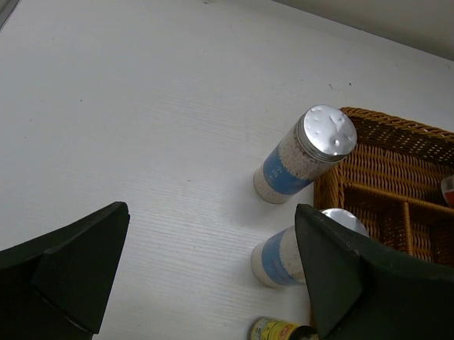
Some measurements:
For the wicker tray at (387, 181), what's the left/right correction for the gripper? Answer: 25.7 centimetres right
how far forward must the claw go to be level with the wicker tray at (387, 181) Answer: 20.4 centimetres
